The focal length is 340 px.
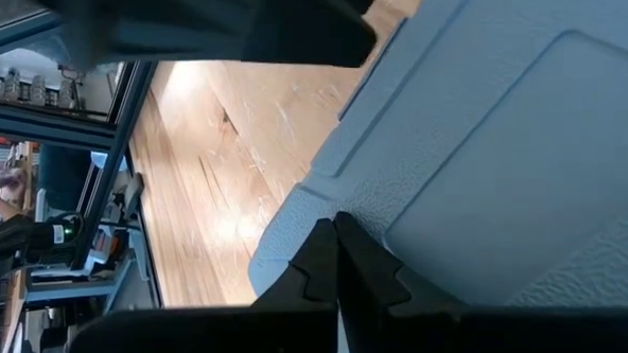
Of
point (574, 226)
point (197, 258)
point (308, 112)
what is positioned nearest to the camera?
point (574, 226)

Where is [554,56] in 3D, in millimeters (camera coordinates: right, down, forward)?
(58, -29, 83)

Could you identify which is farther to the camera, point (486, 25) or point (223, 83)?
point (223, 83)

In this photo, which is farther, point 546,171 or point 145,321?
point 546,171

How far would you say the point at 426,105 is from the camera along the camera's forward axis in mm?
104

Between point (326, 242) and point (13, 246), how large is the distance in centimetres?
60.2

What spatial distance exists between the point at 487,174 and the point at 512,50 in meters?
0.033

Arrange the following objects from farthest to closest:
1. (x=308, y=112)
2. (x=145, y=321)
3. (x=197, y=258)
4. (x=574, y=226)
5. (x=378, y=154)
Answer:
(x=197, y=258) → (x=308, y=112) → (x=378, y=154) → (x=574, y=226) → (x=145, y=321)

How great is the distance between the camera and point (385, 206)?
0.108 meters

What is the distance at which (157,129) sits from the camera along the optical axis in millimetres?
319

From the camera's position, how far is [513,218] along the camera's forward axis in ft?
0.282

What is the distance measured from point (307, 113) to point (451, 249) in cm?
10.5

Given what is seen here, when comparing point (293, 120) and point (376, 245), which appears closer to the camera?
point (376, 245)

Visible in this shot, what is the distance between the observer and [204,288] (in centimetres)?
23.0

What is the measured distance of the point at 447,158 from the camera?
0.322ft

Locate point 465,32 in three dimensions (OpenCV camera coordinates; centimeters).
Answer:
(4.3, -4.1, 9.9)

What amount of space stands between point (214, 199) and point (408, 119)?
0.528 ft

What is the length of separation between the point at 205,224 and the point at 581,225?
0.212m

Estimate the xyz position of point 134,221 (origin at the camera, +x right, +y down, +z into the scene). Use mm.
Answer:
(-179, 44, 339)

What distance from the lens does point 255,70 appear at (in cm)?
21.4

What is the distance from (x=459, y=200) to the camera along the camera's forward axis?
0.095 m

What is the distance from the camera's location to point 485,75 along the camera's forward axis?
0.094m
